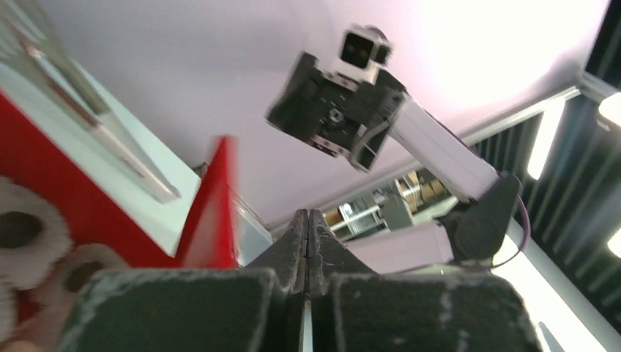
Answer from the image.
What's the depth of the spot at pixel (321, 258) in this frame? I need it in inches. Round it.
That's 3 inches.

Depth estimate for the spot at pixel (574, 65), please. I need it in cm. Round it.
Depth: 80 centimetres.

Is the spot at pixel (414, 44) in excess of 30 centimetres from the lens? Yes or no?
yes

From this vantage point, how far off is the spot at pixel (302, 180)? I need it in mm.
Maybe 799 millimetres.

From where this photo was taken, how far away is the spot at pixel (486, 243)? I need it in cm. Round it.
About 42 centimetres from the camera.

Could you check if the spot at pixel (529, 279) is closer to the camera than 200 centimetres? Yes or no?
no

